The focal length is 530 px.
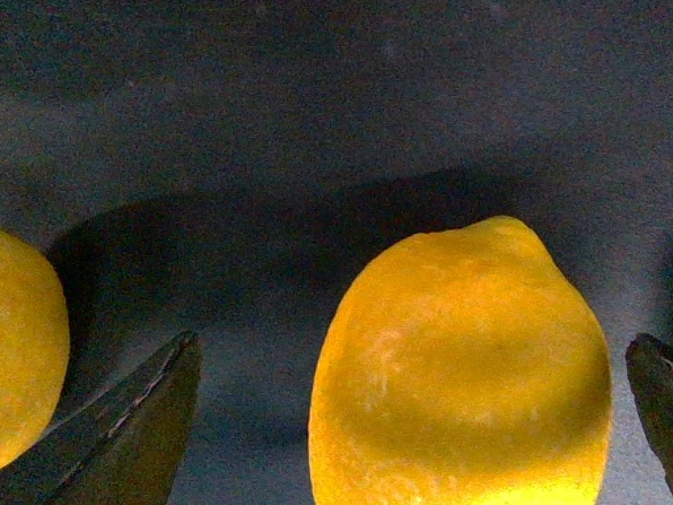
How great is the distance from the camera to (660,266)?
143 millimetres

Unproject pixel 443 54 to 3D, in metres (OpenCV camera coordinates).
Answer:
(0.031, -0.057, 0.148)

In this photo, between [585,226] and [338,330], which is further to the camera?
[585,226]

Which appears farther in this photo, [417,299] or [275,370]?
[275,370]

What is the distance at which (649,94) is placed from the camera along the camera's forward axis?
141 mm

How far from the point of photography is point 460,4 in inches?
5.78

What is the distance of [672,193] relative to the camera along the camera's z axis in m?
0.141

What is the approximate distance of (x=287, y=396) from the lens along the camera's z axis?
0.161 m

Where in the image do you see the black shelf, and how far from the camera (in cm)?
(342, 86), 15.3 cm

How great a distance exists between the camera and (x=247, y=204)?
15.9cm

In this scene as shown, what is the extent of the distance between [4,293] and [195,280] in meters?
0.049

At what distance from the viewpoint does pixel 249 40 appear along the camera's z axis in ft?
0.510

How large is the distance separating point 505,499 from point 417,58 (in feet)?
0.380

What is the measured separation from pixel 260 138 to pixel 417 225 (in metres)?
0.053

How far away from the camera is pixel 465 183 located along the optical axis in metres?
0.149

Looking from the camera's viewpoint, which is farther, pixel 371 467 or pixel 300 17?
pixel 300 17

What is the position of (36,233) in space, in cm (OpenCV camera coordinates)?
(-9.3, -0.6, 16.8)

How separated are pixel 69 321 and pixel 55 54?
3.26 inches
